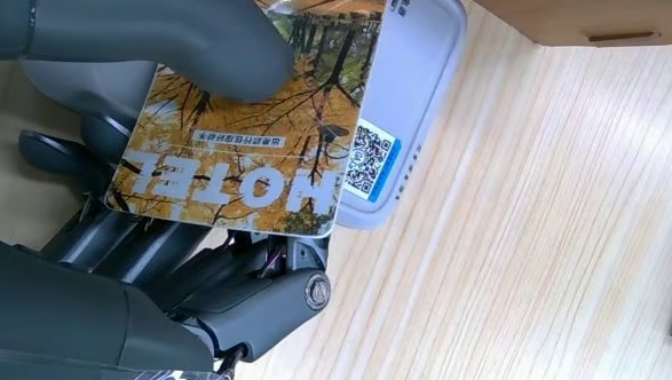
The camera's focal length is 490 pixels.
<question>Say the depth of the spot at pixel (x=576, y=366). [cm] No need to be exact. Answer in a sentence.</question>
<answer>The spot at pixel (x=576, y=366) appears at a camera distance of 34 cm.</answer>
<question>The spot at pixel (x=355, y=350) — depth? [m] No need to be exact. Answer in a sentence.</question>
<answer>In camera coordinates, the spot at pixel (x=355, y=350) has a depth of 0.23 m.</answer>
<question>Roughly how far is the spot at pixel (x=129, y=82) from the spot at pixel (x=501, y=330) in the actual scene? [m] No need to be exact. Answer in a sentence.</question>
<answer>A straight line from the spot at pixel (x=129, y=82) to the spot at pixel (x=501, y=330) would be 0.24 m long.</answer>
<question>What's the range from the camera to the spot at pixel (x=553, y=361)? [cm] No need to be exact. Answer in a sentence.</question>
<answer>The spot at pixel (x=553, y=361) is at a depth of 32 cm.</answer>
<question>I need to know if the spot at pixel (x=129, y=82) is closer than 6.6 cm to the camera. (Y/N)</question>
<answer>N</answer>
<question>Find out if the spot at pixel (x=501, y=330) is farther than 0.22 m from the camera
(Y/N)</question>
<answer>Y</answer>
